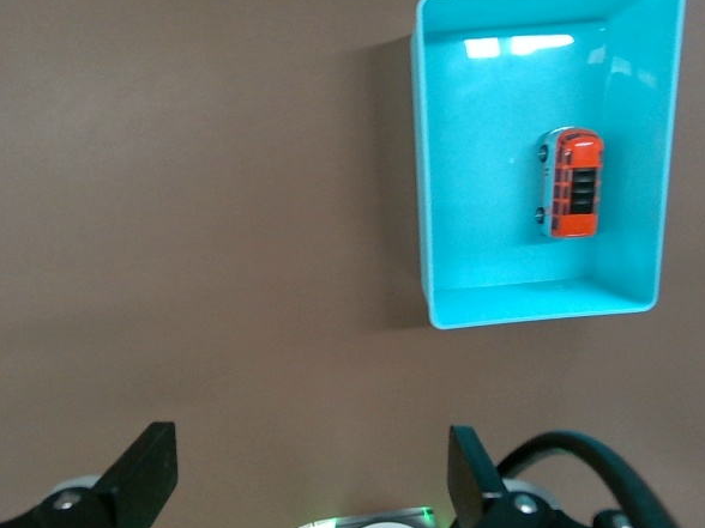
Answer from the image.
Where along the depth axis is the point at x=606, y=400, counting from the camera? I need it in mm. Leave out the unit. 627
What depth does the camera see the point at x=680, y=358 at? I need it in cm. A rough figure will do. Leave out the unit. 62
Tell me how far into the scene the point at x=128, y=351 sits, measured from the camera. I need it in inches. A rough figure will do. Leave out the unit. 23
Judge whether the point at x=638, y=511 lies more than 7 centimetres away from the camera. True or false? True.
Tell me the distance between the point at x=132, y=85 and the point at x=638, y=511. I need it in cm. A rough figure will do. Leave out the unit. 58
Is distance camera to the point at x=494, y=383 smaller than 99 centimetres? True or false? True.
